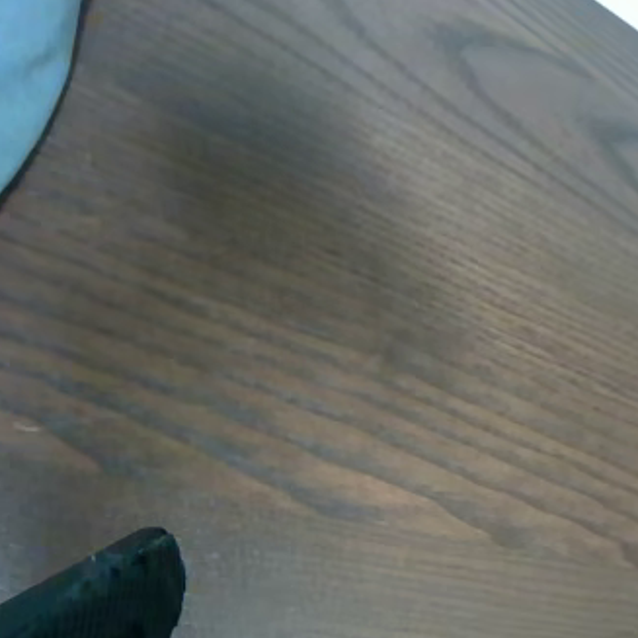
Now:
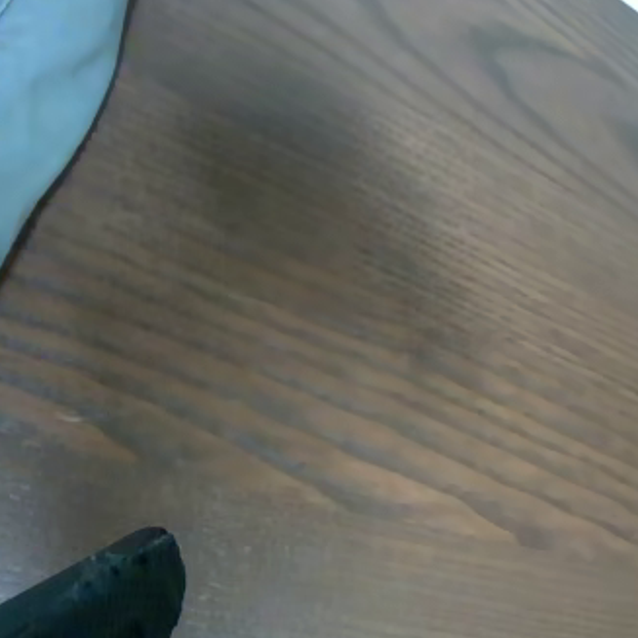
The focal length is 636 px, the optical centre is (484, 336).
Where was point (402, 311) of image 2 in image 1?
[371, 311]
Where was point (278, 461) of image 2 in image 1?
[245, 466]
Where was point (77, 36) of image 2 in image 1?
[27, 36]
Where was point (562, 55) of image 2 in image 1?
[531, 52]
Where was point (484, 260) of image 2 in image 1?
[454, 259]
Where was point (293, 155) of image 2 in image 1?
[257, 156]
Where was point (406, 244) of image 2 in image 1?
[374, 245]
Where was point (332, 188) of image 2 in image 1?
[298, 189]
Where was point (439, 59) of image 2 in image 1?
[406, 57]
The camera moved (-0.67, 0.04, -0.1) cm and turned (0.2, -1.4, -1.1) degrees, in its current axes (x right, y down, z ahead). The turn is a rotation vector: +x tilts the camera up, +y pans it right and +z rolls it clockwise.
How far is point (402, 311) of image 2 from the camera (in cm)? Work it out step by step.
Match in image 1: (371, 311)
Lens distortion: small
Without the rotation = (371, 311) rotated by (-0.2, 1.4, 1.1) degrees = (387, 311)
Shift in x = 387 - 402 = -15 px
Pixels from centre = 387 - 484 = -97 px
Depth = (focal length * move right - pixels from centre * move ahead) / shift = (636 * (-0.67) - (-97) * (-0.1)) / (-15) = (-426.12 - 9.7) / (-15) = -435.82 / (-15) = 29.1 cm
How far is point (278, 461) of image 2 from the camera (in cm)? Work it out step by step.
Match in image 1: (245, 466)
Lens distortion: small
Without the rotation = (245, 466) rotated by (-0.2, 1.4, 1.1) degrees = (260, 463)
Shift in x = 260 - 278 = -18 px
Pixels from centre = 260 - 484 = -224 px
Depth = (focal length * move right - pixels from centre * move ahead) / shift = (636 * (-0.67) - (-224) * (-0.1)) / (-18) = (-426.12 - 22.4) / (-18) = -448.52 / (-18) = 24.9 cm
